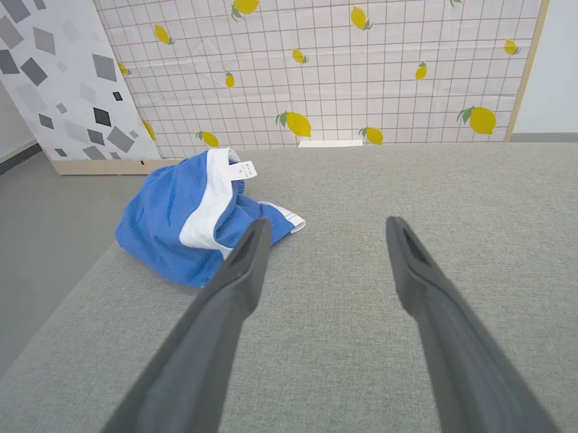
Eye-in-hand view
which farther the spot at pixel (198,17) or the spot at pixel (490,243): the spot at pixel (198,17)
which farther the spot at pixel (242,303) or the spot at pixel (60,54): the spot at pixel (60,54)
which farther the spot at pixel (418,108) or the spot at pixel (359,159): the spot at pixel (418,108)
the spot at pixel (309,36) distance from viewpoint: 813 mm
